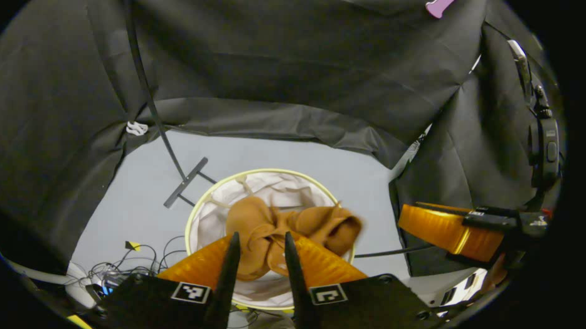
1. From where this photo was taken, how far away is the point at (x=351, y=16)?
Looks like 408 mm.
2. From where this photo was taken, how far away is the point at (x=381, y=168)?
Looks like 1017 mm.
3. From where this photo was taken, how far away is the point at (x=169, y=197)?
Looks like 719 mm.
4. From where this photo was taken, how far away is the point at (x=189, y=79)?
Looks like 608 mm.
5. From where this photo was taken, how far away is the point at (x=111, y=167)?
Looks like 691 mm.
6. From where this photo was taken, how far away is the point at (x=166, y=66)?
Looks like 531 mm.
